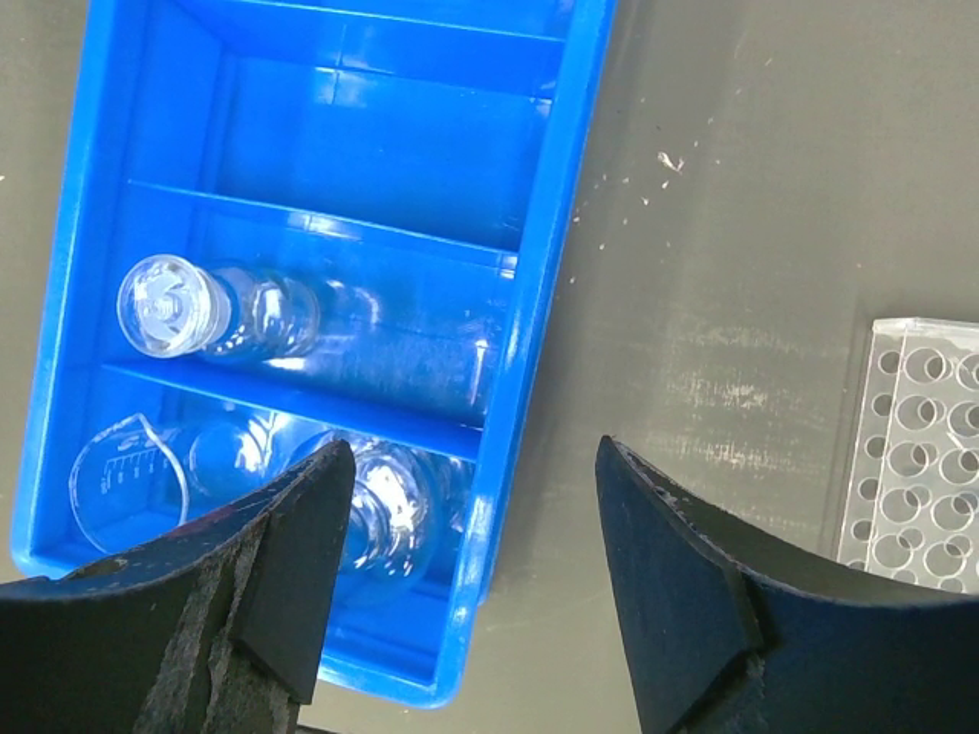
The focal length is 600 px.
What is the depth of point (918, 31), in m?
0.259
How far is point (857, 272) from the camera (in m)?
0.267
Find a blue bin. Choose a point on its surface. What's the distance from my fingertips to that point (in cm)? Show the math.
Where the fingertips would meet: at (474, 453), depth ≈ 14.9 cm
Blue bin: at (386, 144), depth ≈ 29.8 cm
Ahead = object depth - fingertip depth = 29.8 - 14.9 = 14.9 cm
Right of the fingertips ≈ -4.8 cm
Down from the fingertips ≈ -13.4 cm
Straight-line distance = √(ahead² + right² + down²) = √(14.9² + (-4.8)² + (-13.4)²) = 20.6 cm
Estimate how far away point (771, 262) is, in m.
0.273
